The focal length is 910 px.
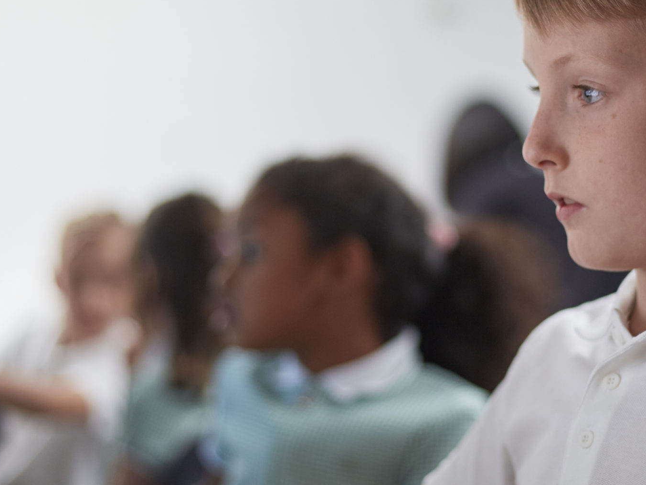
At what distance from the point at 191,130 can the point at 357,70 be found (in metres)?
0.77

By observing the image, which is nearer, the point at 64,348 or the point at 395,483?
the point at 395,483

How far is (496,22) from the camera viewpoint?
160 inches

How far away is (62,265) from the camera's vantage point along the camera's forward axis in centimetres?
272

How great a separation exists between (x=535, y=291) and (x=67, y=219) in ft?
7.60

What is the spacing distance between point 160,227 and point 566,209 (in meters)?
1.63

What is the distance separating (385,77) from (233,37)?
679 millimetres

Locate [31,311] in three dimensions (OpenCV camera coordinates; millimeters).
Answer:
(-1178, 279, 3849)

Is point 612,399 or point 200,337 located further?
point 200,337

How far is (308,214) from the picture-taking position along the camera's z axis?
1.34 m

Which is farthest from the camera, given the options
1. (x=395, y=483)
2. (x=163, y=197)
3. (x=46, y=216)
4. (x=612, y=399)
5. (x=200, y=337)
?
(x=46, y=216)

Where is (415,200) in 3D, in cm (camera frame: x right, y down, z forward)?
(14, -6, 139)

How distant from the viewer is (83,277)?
260 cm

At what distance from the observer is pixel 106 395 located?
90.2 inches

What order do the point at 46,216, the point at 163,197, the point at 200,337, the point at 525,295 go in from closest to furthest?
1. the point at 525,295
2. the point at 200,337
3. the point at 163,197
4. the point at 46,216

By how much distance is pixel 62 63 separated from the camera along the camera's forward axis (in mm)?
3788

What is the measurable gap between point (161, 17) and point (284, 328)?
9.16 feet

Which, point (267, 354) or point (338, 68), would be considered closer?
point (267, 354)

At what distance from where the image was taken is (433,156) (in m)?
4.08

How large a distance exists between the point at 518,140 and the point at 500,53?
1.90 meters

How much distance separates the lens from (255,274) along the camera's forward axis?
1348 millimetres

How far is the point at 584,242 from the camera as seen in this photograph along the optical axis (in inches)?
24.9

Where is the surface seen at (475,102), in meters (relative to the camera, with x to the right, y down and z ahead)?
(0.44, -0.40, 2.59)
